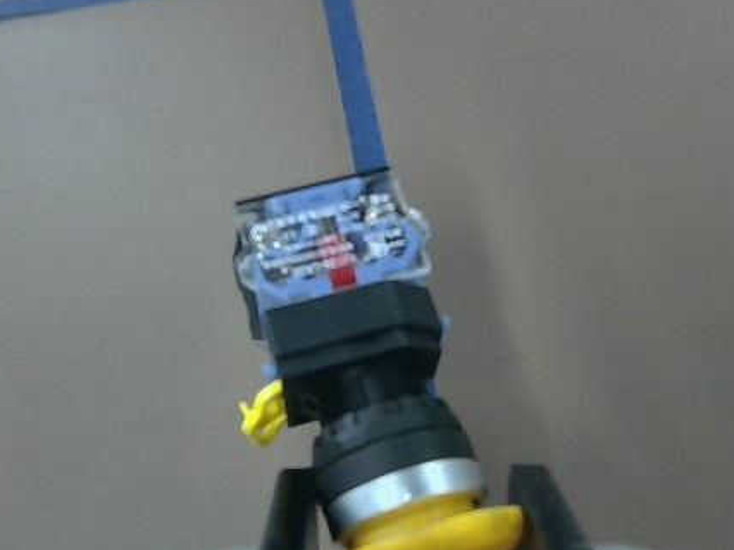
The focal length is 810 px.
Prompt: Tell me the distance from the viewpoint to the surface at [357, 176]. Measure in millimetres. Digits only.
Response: 165

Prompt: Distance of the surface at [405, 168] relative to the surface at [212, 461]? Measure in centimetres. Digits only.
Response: 9.9

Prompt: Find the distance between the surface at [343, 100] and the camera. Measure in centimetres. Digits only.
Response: 24.7

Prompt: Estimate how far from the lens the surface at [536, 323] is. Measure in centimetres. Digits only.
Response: 21.4

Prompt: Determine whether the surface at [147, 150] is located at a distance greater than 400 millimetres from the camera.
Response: No

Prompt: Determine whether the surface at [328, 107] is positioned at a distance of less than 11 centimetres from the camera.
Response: No

